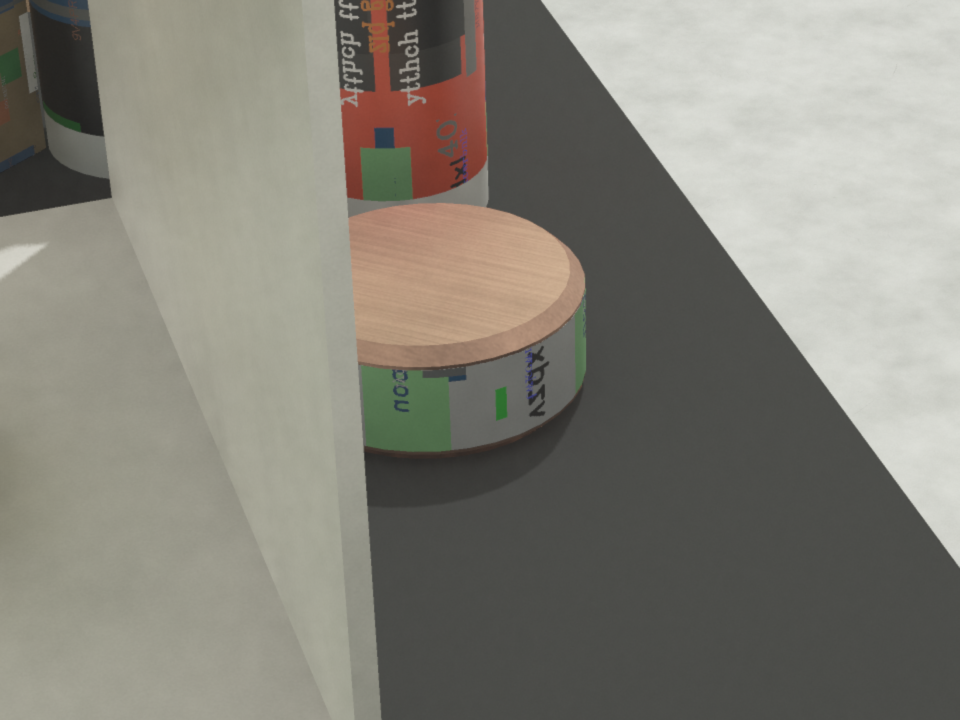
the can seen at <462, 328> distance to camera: 0.637 metres
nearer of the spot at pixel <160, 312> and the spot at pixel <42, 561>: the spot at pixel <42, 561>
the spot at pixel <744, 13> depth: 2.428 metres
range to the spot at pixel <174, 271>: 0.661 metres
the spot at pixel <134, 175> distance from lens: 0.704 metres
